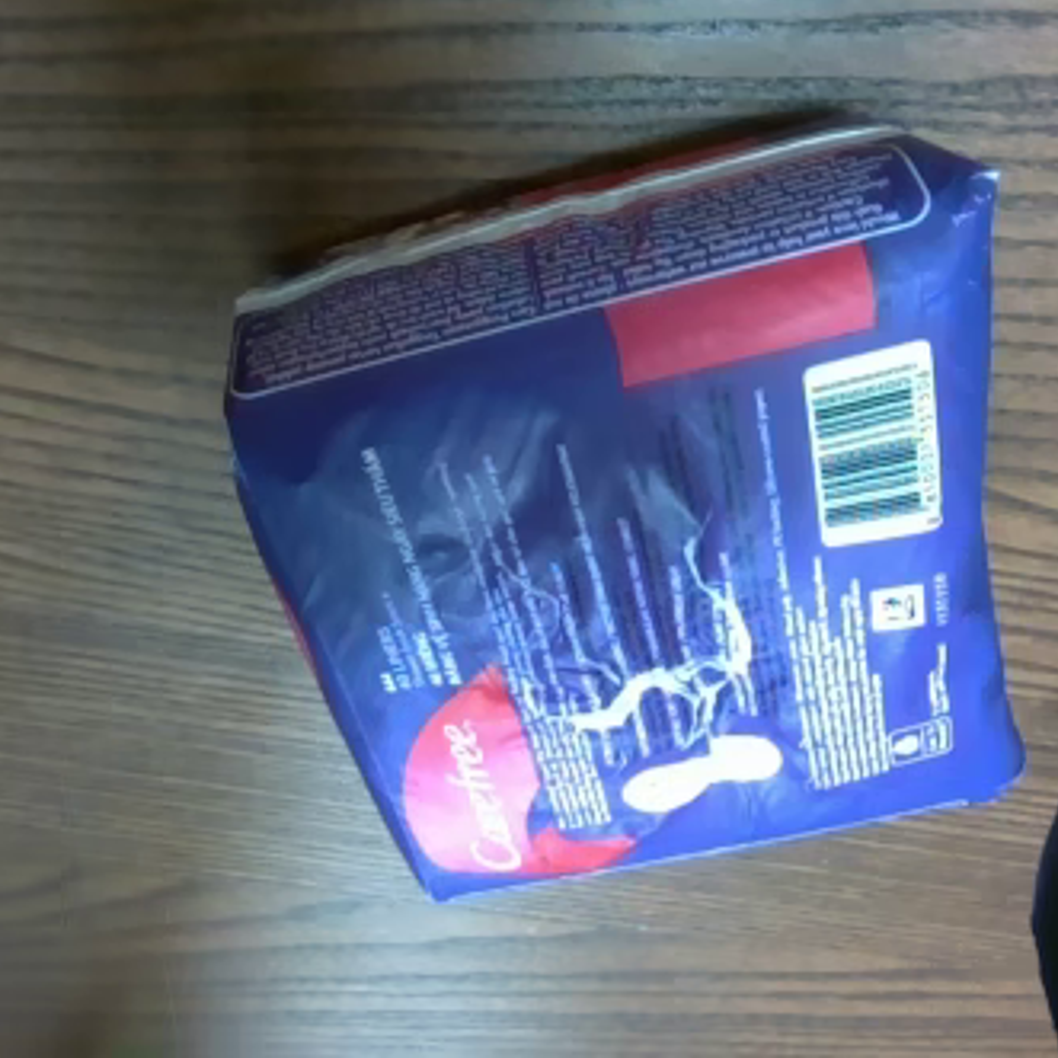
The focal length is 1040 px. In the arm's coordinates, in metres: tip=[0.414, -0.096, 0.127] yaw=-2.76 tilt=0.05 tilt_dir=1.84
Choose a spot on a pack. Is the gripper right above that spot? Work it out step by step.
Pack: at (608, 404)
Going straight down, the gripper lands at: (471, 472)
Gap right in the image ≈ 0.020 m
Gap up in the image ≈ 0.012 m
Image right, in the arm's axes = (cos(yaw), sin(yaw)) = (cos(-2.76), sin(-2.76)) = (-0.928, -0.372)
Image up, in the arm's axes = (-sin(yaw), cos(yaw)) = (0.372, -0.928)
Move = gap right × image right + gap up × image up = 0.020 × (-0.928, -0.372) + 0.012 × (0.372, -0.928) = (-0.014, -0.019) m
Target = tip + move = (0.414, -0.096) + (-0.014, -0.019) = (0.400, -0.115) m
Distance to move = √((-0.014)² + (-0.019)²) = 0.024 m
Lined up (within 0.02 m)? 0.024 ≥ 0.02, so no
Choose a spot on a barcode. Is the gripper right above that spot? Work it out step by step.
Barcode: at (871, 404)
Going straight down, the gripper lands at: (471, 472)
Gap right in the image ≈ 0.059 m
Gap up in the image ≈ 0.013 m
Image right, in the arm's axes = (cos(yaw), sin(yaw)) = (cos(-2.76), sin(-2.76)) = (-0.928, -0.372)
Image up, in the arm's axes = (-sin(yaw), cos(yaw)) = (0.372, -0.928)
Move = gap right × image right + gap up × image up = 0.059 × (-0.928, -0.372) + 0.013 × (0.372, -0.928) = (-0.050, -0.034) m
Target = tip + move = (0.414, -0.096) + (-0.050, -0.034) = (0.364, -0.130) m
Distance to move = √((-0.050)² + (-0.034)²) = 0.060 m
Lined up (within 0.02 m)? 0.060 ≥ 0.02, so no
